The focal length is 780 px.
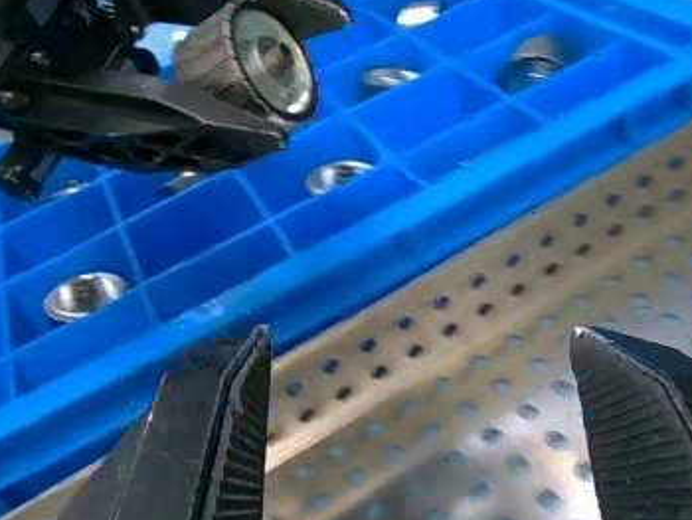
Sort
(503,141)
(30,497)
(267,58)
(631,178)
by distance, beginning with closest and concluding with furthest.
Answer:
(267,58) → (30,497) → (631,178) → (503,141)

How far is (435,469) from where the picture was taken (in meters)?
0.243

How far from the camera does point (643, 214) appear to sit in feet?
0.937

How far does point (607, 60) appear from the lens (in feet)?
1.050

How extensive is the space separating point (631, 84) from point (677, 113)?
0.075 feet

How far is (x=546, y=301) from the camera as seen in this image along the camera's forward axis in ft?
0.919

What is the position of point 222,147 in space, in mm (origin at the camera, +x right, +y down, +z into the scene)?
(-30, -27, 189)

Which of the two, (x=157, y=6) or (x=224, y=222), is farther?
(x=224, y=222)

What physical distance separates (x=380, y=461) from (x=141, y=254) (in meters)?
0.141

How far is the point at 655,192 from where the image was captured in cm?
28.1

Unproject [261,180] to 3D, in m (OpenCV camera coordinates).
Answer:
(-0.036, -0.034, 0.337)

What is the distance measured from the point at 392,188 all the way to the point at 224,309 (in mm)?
98

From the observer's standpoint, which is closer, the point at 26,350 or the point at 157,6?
the point at 157,6

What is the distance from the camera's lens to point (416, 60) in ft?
1.269

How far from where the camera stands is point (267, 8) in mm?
210

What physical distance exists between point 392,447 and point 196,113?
129 mm

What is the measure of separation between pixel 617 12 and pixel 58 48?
0.229 metres

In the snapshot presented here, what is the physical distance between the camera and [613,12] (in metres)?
0.328

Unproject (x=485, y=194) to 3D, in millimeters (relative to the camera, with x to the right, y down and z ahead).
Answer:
(46, -21, 257)

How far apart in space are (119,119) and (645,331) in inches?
7.19

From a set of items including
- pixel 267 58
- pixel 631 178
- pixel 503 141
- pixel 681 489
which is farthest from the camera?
pixel 503 141

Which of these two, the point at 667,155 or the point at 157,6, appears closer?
the point at 157,6

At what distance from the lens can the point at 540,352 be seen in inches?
10.48
